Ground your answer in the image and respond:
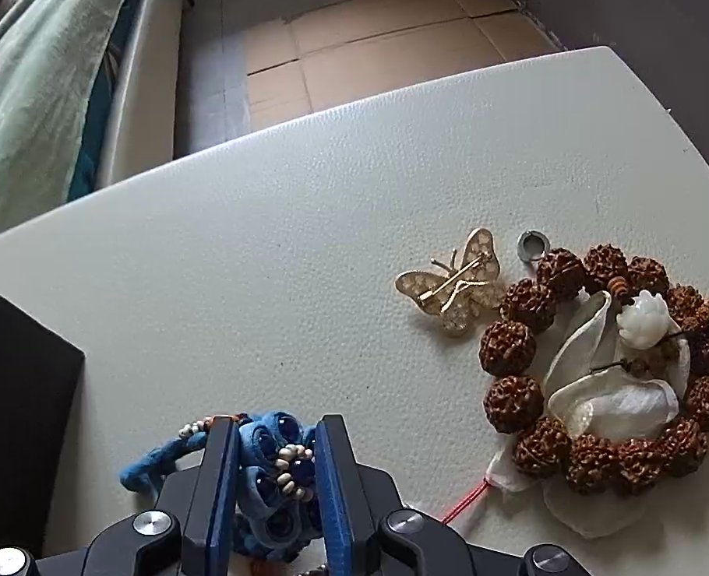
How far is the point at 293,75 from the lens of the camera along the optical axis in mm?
982

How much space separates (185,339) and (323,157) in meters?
0.10

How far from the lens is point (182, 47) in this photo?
116.5 cm

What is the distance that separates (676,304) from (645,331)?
0.070ft

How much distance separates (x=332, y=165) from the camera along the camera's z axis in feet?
0.71

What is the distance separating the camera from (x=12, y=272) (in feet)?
0.76

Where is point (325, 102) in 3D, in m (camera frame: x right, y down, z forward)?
(-0.049, -0.371, 0.910)

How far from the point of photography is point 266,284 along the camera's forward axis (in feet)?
0.64

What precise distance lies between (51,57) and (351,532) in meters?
0.59

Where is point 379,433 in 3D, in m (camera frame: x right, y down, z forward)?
(0.009, 0.049, 0.157)

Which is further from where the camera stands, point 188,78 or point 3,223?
point 188,78

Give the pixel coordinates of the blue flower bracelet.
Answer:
[278, 464]

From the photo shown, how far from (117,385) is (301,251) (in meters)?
0.10

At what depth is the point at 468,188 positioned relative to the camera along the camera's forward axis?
19.7 cm

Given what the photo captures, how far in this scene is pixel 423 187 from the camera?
7.93 inches

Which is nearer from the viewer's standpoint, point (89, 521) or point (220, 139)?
point (89, 521)

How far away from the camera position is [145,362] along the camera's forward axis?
0.613ft

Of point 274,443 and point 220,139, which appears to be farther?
point 220,139
